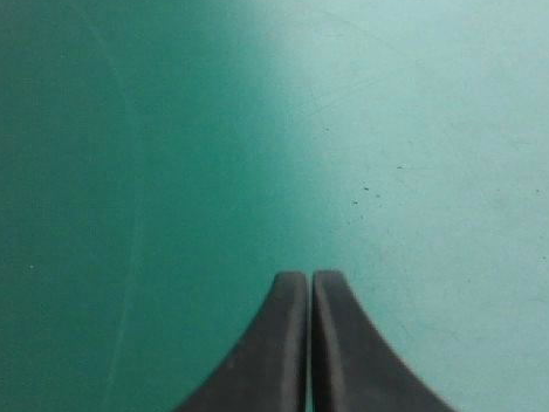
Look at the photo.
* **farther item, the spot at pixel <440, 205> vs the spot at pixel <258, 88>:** The spot at pixel <258, 88>
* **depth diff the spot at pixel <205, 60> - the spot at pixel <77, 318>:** 11.2 cm
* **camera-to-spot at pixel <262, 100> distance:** 47.4 cm
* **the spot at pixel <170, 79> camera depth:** 51.1 cm
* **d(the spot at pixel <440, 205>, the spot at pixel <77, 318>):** 25.4 cm
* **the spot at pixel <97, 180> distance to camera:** 46.4 cm
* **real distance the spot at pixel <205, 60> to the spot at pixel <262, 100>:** 7.9 cm
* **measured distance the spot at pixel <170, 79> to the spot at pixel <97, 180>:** 11.3 cm
